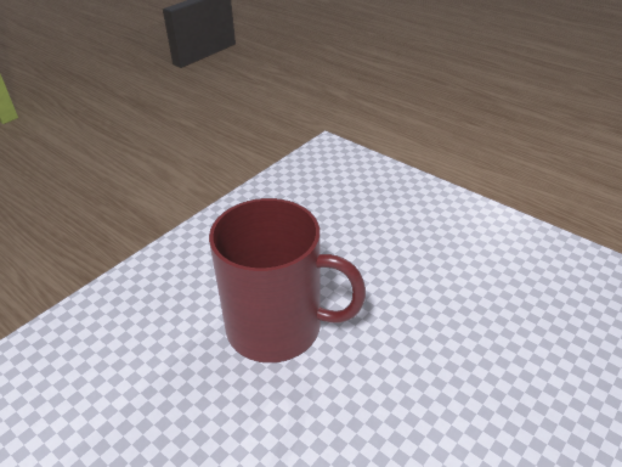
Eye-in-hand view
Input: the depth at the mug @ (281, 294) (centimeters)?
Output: Roughly 38.8 centimeters.
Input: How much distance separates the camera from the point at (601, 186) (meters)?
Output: Roughly 1.674 meters.
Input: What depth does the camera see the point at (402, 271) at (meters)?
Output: It's 0.513 meters away.
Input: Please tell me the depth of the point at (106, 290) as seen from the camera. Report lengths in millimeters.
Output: 500 millimeters from the camera.
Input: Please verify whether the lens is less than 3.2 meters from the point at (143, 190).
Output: yes
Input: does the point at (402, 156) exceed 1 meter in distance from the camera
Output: yes
